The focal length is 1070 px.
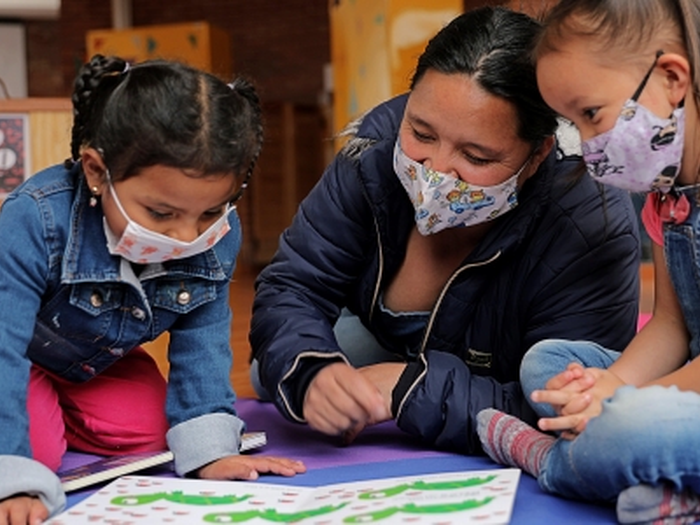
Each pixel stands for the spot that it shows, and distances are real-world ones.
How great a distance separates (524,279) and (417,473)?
0.37 meters

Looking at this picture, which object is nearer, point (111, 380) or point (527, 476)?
point (527, 476)

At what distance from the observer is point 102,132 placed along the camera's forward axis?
1.28 m

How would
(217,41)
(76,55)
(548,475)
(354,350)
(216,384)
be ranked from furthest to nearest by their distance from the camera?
(76,55), (217,41), (354,350), (216,384), (548,475)

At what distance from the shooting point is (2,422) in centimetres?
120

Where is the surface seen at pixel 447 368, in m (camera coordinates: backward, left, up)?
(-1.47, -0.13, -0.15)

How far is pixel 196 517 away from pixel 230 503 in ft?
0.22

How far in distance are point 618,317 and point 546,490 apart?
396 mm

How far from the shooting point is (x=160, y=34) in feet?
21.5

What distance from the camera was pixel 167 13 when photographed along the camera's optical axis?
8125 mm

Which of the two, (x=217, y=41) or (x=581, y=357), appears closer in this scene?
(x=581, y=357)

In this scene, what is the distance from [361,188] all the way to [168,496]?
60 centimetres

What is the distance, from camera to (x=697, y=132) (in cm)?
122

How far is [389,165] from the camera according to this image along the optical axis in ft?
5.23

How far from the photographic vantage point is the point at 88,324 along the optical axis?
1429 mm

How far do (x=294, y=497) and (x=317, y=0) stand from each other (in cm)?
704

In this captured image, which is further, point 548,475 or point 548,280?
point 548,280

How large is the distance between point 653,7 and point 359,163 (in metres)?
0.55

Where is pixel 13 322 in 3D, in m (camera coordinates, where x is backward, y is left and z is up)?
(-1.25, 0.39, -0.07)

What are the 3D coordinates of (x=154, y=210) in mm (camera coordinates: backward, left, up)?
(-1277, 231, 61)

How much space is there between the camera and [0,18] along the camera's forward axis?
3.85 m

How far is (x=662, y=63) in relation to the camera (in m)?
1.19

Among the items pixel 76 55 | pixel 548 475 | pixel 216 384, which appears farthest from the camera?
pixel 76 55
